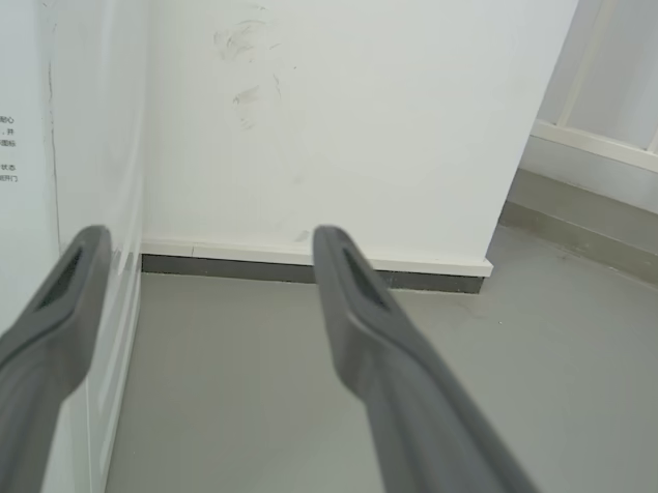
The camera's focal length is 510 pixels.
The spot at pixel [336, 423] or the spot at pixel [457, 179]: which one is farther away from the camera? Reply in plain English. Of the two, the spot at pixel [336, 423] and the spot at pixel [457, 179], the farther is the spot at pixel [457, 179].
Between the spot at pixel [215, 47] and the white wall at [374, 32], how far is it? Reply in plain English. The straight-line distance between the white wall at [374, 32] and the spot at pixel [215, 47] is 26.5 cm.
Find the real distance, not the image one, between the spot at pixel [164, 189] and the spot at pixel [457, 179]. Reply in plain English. In the real scene, the spot at pixel [164, 189] and the spot at pixel [457, 179] are separated by 54.8 cm, point to point.
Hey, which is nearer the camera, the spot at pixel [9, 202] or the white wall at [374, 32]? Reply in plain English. For the spot at pixel [9, 202] versus the white wall at [374, 32], closer to the camera is the spot at pixel [9, 202].
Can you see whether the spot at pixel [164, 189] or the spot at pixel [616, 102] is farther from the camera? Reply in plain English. Of the spot at pixel [164, 189] and the spot at pixel [616, 102], the one sitting further away is the spot at pixel [616, 102].
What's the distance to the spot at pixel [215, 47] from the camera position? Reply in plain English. The distance between the lens and the spot at pixel [215, 47] is 81.7 cm.
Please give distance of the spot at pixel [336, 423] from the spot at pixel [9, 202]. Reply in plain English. The Euclidean distance from the spot at pixel [336, 423] to the spot at pixel [9, 202] measures 62.1 cm.
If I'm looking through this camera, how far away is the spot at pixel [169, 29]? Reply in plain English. The spot at pixel [169, 29] lies at roughly 78.8 cm from the camera.
